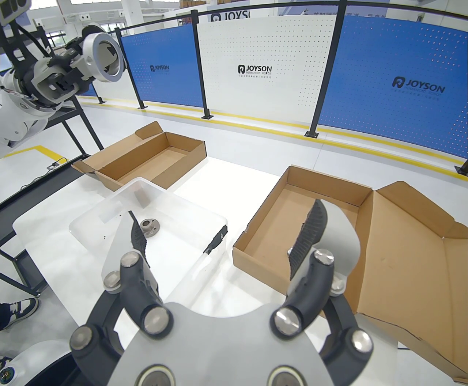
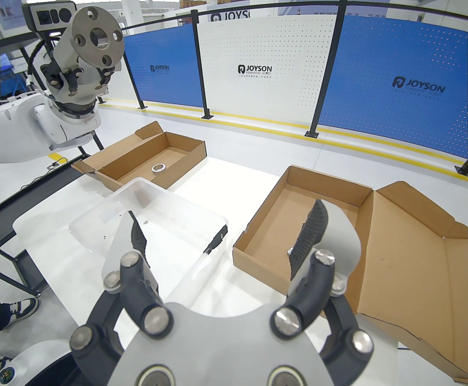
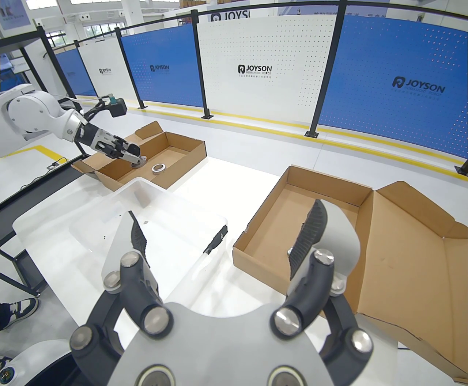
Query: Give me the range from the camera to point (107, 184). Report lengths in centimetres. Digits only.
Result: 56.4
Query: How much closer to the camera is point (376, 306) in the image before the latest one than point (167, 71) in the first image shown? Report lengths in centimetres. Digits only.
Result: 195.3
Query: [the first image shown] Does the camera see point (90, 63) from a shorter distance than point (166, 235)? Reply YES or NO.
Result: YES
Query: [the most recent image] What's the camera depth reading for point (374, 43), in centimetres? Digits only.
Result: 120.2
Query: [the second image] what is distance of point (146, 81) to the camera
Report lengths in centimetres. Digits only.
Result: 248.2
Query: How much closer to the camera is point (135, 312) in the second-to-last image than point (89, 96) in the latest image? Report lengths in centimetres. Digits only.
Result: 337.3
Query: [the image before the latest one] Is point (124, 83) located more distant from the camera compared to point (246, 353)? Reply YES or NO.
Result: YES
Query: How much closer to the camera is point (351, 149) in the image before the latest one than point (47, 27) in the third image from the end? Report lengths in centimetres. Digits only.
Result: 108.4
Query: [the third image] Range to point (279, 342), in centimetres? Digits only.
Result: 5.2
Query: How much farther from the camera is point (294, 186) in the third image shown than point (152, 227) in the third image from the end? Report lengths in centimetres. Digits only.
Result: 7.4
